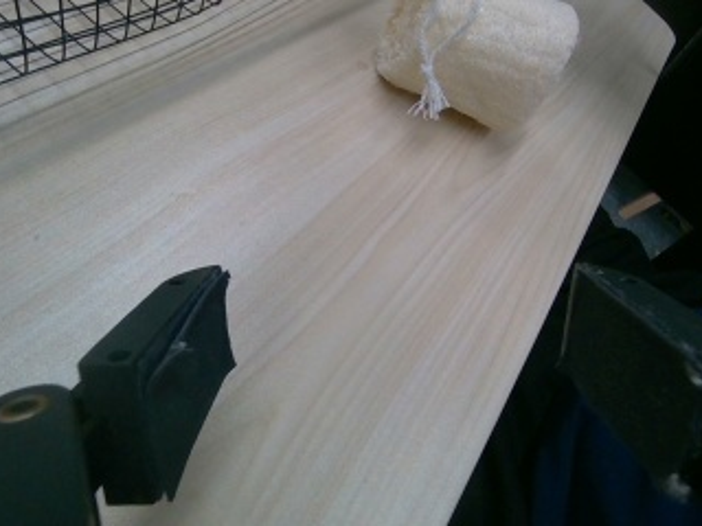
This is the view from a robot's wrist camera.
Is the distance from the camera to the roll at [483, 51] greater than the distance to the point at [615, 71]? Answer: no
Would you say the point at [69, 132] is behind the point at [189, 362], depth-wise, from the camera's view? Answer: yes
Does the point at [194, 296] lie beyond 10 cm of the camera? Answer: no
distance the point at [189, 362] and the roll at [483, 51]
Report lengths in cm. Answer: 19.6 cm
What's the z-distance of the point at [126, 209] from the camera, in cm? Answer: 16.3 cm
